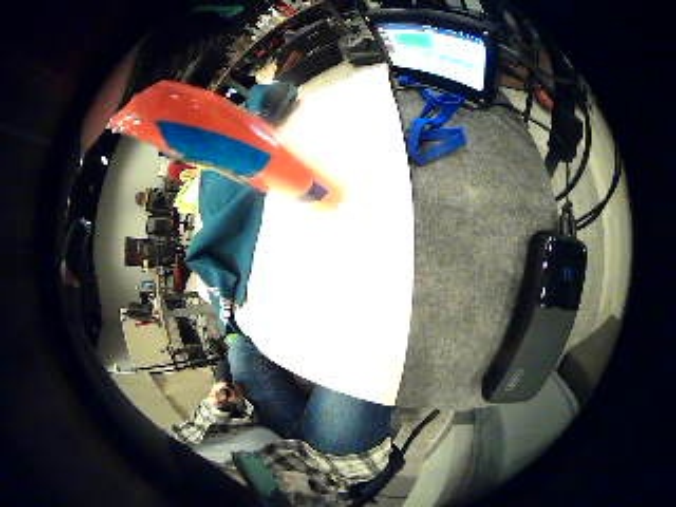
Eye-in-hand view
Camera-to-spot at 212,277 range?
223 millimeters
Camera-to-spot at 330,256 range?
158 millimeters
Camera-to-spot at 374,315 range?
133 millimeters
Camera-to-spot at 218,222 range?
201 millimeters
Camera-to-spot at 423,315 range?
123 millimeters
